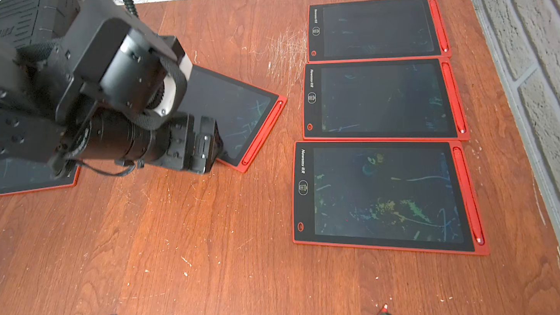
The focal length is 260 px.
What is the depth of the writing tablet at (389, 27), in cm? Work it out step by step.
Physical span ≈ 22.5 cm
Opposite edges: (308, 31), (442, 25)
Span in the image = √((442 − 308)² + (31 − 25)²) = 134 px
Distance from the camera = focal length × physical span / span in the image = 260 × 22.5 / 134 = 43.7 cm
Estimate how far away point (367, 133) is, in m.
0.38
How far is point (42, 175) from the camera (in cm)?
42.2
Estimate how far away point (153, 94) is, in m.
0.21
